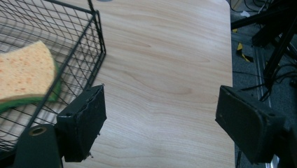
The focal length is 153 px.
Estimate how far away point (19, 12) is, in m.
0.218
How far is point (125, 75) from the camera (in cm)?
21.5
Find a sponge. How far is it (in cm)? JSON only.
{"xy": [24, 73], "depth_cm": 16.8}
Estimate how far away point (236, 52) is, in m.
1.034
